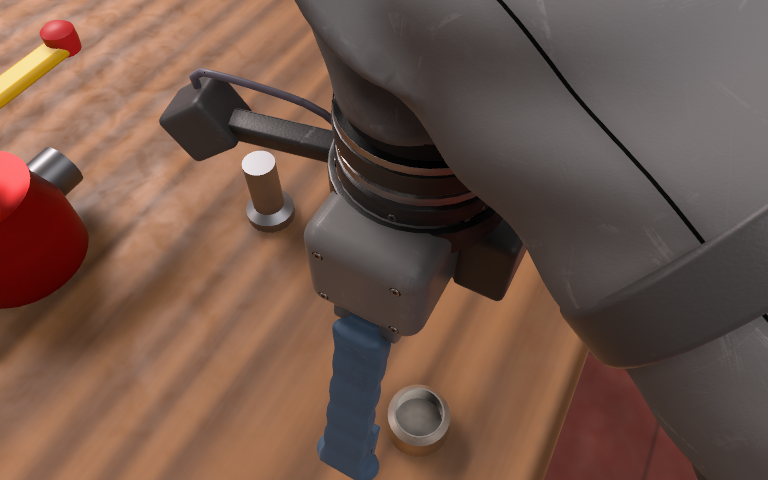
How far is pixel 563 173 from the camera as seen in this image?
11.0 centimetres

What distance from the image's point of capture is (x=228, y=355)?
47.0 cm

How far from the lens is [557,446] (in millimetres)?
1260

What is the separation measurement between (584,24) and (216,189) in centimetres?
50.4

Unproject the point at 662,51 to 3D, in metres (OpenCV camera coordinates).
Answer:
(0.048, -0.033, 0.102)

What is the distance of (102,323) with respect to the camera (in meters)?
0.49

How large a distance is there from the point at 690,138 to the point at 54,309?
1.699ft

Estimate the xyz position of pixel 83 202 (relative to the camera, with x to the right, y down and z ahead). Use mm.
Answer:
(-285, -36, 559)

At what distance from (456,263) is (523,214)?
0.10 metres

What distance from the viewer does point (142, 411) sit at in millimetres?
444

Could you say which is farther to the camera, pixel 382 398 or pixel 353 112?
pixel 382 398

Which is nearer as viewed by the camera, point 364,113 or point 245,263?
point 364,113

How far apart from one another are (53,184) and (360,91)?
0.44 m

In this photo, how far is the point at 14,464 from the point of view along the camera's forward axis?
1.386ft

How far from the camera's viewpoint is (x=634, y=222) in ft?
0.35

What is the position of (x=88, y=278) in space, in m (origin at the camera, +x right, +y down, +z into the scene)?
(-0.256, 0.033, 0.511)

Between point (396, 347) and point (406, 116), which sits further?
point (396, 347)

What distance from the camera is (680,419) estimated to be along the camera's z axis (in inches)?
4.78

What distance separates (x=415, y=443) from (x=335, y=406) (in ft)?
0.51

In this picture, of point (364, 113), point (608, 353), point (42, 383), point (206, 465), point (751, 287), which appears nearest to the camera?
point (751, 287)

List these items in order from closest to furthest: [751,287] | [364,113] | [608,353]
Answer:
[751,287], [608,353], [364,113]

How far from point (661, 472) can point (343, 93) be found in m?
1.32

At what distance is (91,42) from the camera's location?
69.6 cm
